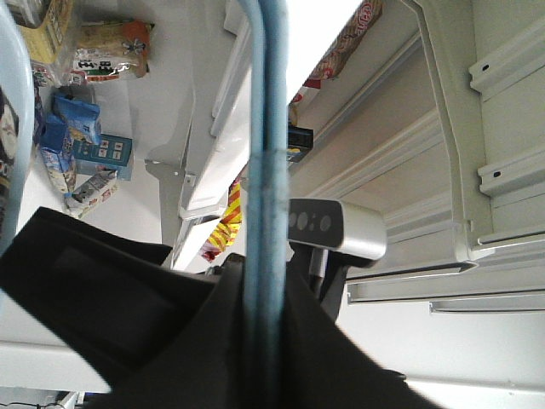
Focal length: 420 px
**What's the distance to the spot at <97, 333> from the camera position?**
Roughly 5.4 inches

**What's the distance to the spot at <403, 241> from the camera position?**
Roughly 23.8 inches

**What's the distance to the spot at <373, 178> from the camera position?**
Roughly 28.0 inches

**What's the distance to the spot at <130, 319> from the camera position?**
Roughly 5.6 inches

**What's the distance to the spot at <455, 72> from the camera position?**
Roughly 19.4 inches

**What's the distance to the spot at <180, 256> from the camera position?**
Roughly 21.4 inches

